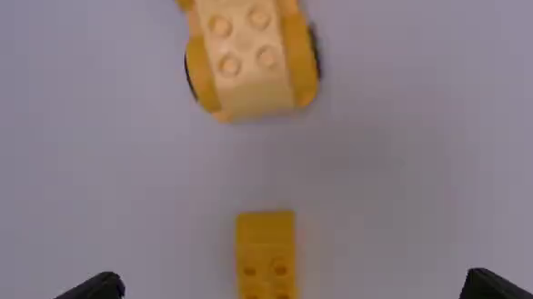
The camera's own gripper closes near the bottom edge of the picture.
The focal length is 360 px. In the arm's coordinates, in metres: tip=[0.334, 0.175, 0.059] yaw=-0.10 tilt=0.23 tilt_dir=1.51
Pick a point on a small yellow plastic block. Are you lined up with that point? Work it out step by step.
Small yellow plastic block: pixel (266, 252)
Where the gripper would land: (296, 186)
Offset right in the image ≈ -0.015 m
Offset up in the image ≈ -0.025 m
Image right, in the arm's axes = (cos(yaw), sin(yaw)) = (cos(-0.10), sin(-0.10)) = (0.995, -0.100)
Image up, in the arm's axes = (-sin(yaw), cos(yaw)) = (0.100, 0.995)
Move = offset right · image right + offset up · image up = -0.015 · (0.995, -0.100) + (-0.025) · (0.100, 0.995) = (-0.017, -0.023) m
Target = tip + move = (0.334, 0.175) + (-0.017, -0.023) = (0.317, 0.152) m
Length of the move = √((-0.017)² + (-0.023)²) = 0.029 m
Lined up (within 0.02 m)? 0.029 ≥ 0.02, so no
